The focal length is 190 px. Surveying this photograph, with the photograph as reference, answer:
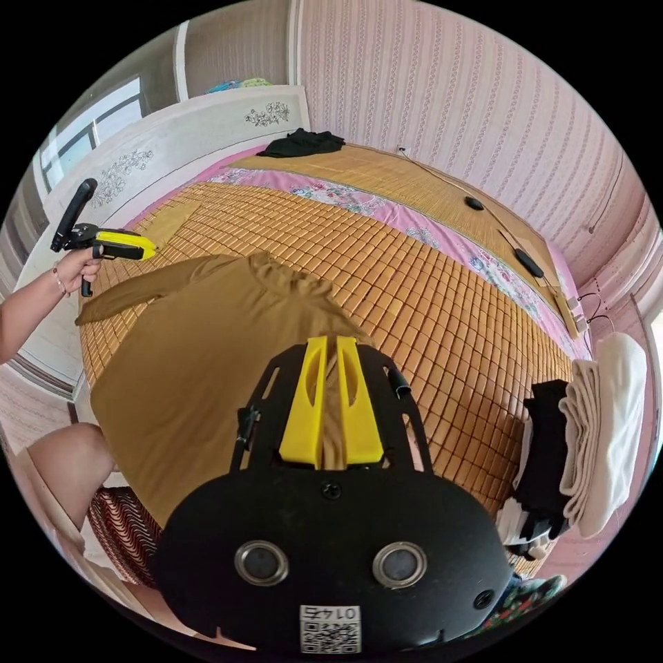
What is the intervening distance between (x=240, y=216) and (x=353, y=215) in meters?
0.312

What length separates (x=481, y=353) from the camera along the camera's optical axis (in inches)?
11.46

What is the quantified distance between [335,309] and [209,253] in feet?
1.089

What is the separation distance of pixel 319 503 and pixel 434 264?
0.461m

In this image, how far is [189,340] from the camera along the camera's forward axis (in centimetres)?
27.8

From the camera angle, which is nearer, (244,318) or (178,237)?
(244,318)

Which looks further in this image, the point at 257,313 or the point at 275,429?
the point at 257,313

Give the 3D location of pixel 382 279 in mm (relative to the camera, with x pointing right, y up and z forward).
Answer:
(92, 111, 347)

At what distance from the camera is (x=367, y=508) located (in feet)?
0.128

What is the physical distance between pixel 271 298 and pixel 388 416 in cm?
30.2

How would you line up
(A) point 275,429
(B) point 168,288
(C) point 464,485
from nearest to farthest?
(A) point 275,429 < (C) point 464,485 < (B) point 168,288

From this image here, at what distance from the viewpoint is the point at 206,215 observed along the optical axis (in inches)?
17.91

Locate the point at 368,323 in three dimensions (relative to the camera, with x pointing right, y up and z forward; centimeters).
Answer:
(5.6, 2.4, 30.5)

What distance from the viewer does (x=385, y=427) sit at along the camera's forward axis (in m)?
0.066

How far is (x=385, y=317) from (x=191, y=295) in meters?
0.370

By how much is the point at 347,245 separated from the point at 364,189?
0.347m

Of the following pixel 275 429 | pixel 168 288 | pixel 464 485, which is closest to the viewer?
pixel 275 429

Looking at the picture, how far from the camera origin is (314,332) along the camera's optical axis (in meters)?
0.296

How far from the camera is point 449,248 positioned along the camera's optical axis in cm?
41.6

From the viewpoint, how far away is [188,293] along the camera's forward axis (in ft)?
1.050

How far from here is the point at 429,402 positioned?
10.04 inches

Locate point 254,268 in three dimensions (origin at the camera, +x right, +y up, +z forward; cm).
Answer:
(-15.6, 13.9, 35.1)
